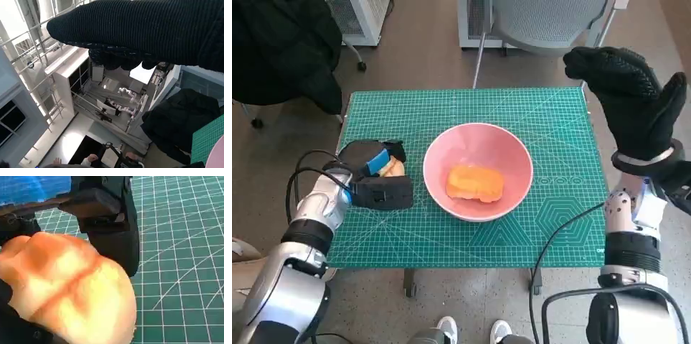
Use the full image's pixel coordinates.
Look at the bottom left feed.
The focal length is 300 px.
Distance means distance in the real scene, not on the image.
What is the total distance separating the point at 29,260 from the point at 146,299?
69 mm

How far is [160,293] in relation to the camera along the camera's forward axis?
0.162 metres

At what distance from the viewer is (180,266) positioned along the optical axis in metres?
0.175

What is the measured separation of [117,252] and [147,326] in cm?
3.8

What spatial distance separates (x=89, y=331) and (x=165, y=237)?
0.104 metres

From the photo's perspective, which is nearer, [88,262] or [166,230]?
[88,262]

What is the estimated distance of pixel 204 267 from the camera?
0.172m

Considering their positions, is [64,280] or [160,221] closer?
[64,280]

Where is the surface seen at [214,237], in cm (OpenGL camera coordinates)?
(6.1, 1.3, -19.0)

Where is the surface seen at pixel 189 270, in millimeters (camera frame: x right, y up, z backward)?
(42, -6, -172)

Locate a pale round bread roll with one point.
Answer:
[73,297]

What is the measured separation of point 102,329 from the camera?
0.114m

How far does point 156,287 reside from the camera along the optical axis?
0.165 m

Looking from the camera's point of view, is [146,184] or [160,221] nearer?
[160,221]

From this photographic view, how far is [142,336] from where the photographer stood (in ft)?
0.466

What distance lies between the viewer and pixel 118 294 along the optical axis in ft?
0.395

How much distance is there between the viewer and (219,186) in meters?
0.237

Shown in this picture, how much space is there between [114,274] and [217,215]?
11.3 cm
